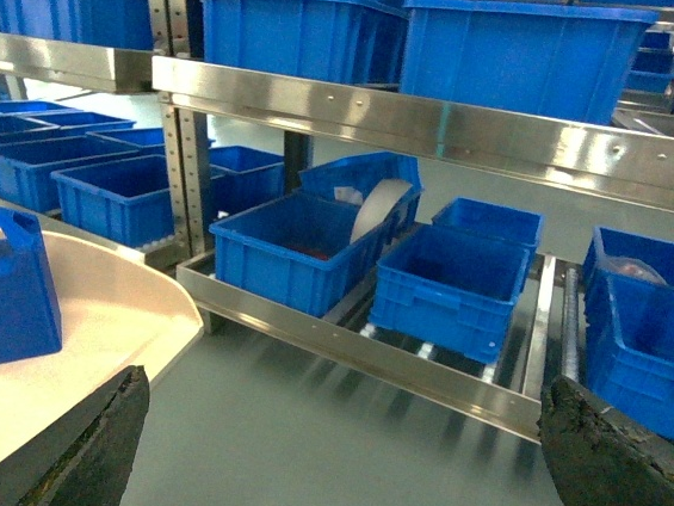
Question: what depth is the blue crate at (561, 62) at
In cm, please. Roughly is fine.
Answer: ~71cm

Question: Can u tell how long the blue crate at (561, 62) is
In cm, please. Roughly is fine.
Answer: ~33cm

